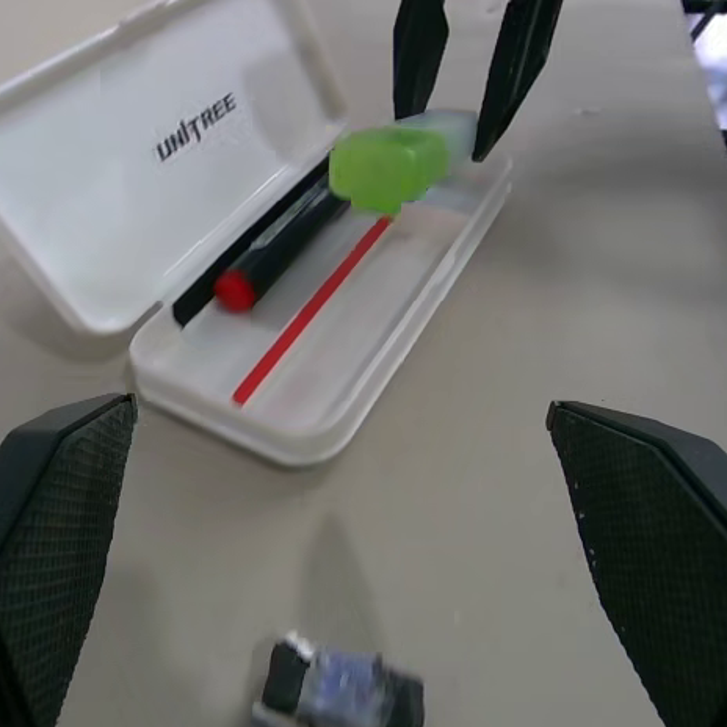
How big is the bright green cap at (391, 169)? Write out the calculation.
True size ≈ 4.0 cm
Endpoints: (329, 169), (448, 169)
Apparent size = 448 - 329 = 119 px
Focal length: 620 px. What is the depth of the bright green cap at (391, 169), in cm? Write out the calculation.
Distance = focal length · true size / apparent size = 620 · 4.0 / 119 = 20.8 cm
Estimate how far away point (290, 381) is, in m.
0.234
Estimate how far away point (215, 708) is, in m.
0.154
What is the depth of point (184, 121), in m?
0.273
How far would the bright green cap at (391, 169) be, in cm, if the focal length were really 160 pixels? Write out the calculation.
Distance = focal length · true size / apparent size = 160 · 4.0 / 119 = 5.4 cm
